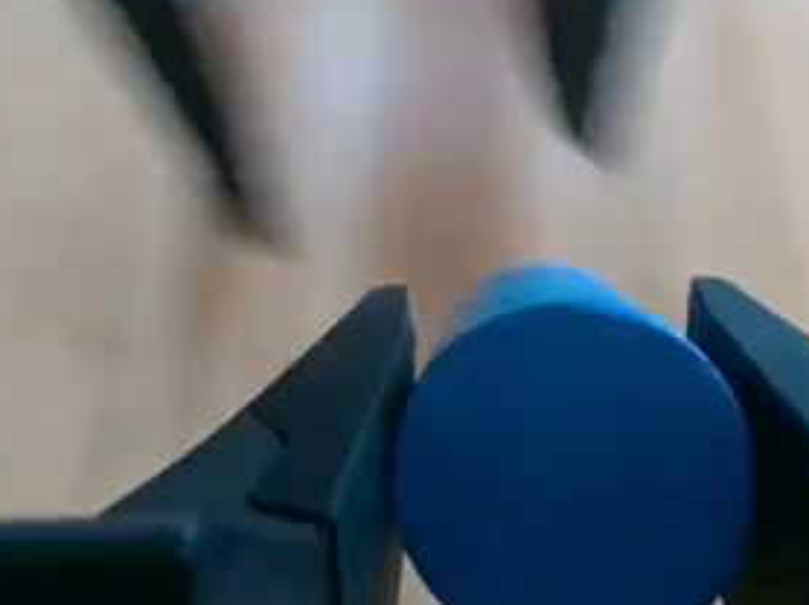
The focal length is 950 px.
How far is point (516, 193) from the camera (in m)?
0.260
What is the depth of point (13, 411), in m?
0.215
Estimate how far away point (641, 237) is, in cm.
26.4
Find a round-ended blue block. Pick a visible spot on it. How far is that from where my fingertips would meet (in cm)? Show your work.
Where the fingertips would meet: pixel (536, 328), depth: about 10.9 cm
Round-ended blue block: pixel (577, 455), depth: about 7.7 cm
Forward = object depth - fingertip depth = 7.7 - 10.9 = -3.2 cm
Right of the fingertips: about 0.0 cm
Down from the fingertips: about 0.5 cm
Straight-line distance = sqrt(forward^2 + right^2 + down^2) = sqrt((-3.2)^2 + 0.0^2 + 0.5^2) = 3.2 cm
